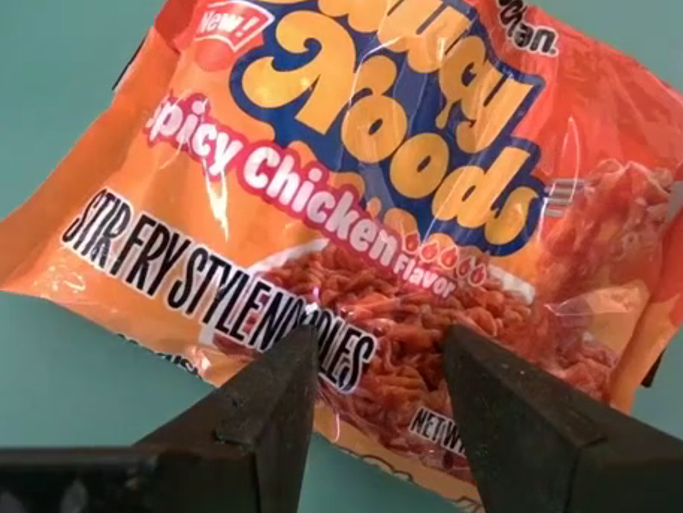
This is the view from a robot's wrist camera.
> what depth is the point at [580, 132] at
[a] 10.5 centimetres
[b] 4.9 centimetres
a
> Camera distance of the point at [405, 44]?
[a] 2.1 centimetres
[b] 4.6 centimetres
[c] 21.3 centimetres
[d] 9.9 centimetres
d
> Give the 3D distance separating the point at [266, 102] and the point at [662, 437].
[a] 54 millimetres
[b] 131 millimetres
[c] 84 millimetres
c
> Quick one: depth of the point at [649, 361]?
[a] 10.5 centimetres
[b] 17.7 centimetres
a
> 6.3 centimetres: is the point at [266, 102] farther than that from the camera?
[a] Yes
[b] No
a
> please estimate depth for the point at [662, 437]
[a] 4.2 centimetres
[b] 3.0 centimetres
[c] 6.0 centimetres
c
